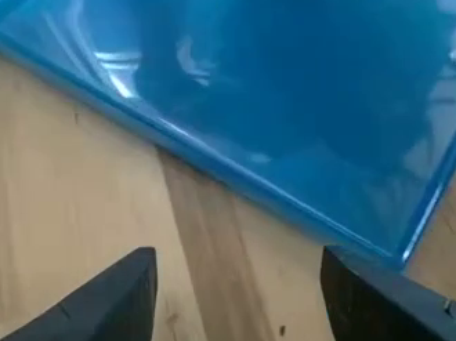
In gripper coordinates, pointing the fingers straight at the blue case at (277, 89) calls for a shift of 1.4 centimetres to the right and 3.4 centimetres up.
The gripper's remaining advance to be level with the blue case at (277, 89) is 5.6 centimetres.
